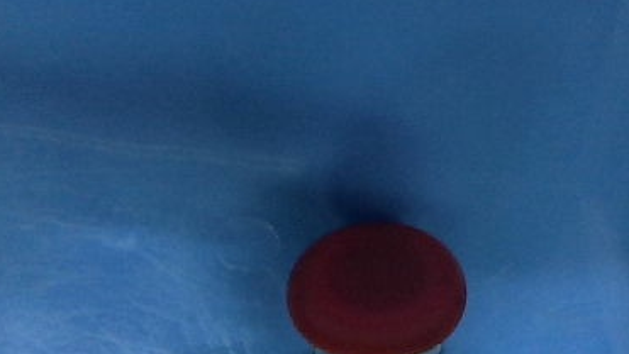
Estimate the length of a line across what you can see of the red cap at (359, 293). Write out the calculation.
Physical size ≈ 3.8 cm
Edges: (289, 293), (465, 293)
Size in pixels = 465 − 289 = 176 px
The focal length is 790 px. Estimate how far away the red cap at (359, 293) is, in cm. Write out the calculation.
Distance from the camera = focal length × physical size / size in pixels = 790 × 3.8 / 176 = 17.1 cm
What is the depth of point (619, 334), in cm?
20.9
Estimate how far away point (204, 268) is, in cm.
19.2
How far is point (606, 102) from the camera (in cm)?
17.3
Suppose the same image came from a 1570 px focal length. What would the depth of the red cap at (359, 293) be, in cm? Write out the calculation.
Distance from the camera = focal length × physical size / size in pixels = 1570 × 3.8 / 176 = 33.9 cm
